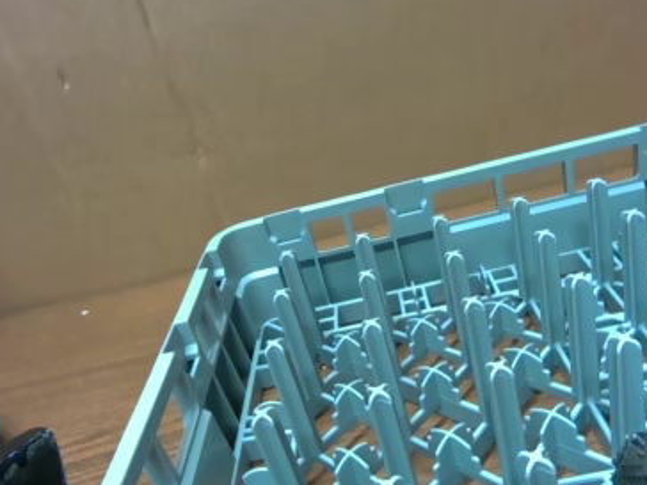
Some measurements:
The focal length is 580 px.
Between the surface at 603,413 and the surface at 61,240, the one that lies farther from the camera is the surface at 61,240.
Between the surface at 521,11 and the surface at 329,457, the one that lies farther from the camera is the surface at 521,11.
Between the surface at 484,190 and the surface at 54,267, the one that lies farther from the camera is the surface at 54,267.
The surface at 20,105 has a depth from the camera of 0.57 m.
